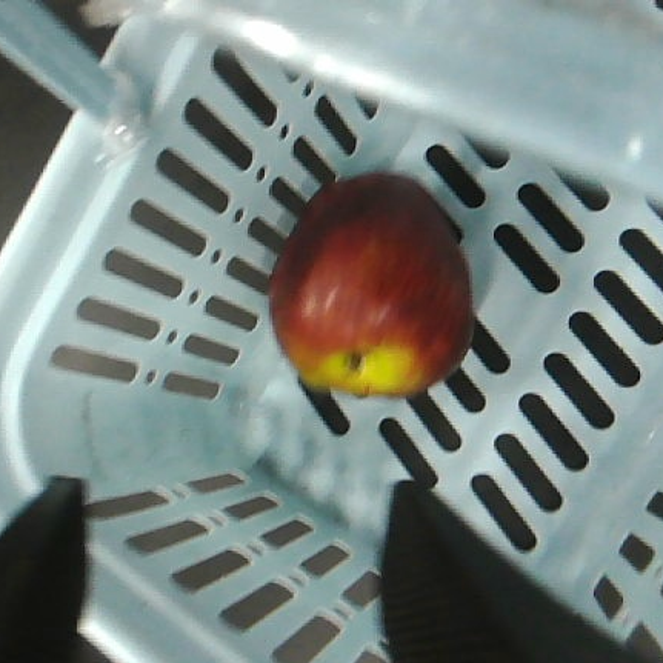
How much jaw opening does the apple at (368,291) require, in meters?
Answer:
0.067 meters
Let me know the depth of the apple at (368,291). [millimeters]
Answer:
238 millimeters
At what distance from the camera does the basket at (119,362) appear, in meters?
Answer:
0.257 meters
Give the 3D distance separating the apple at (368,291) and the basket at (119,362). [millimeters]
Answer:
86 millimeters
